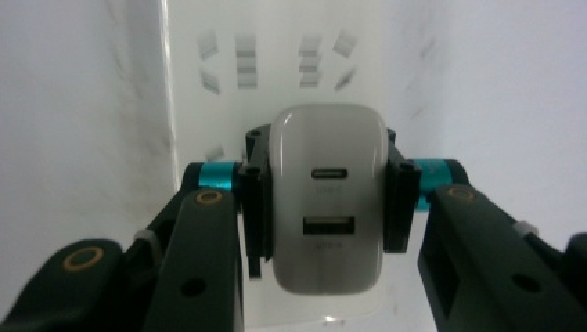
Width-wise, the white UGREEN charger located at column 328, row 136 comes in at 3 cm.
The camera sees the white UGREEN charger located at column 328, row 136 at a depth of 9 cm.
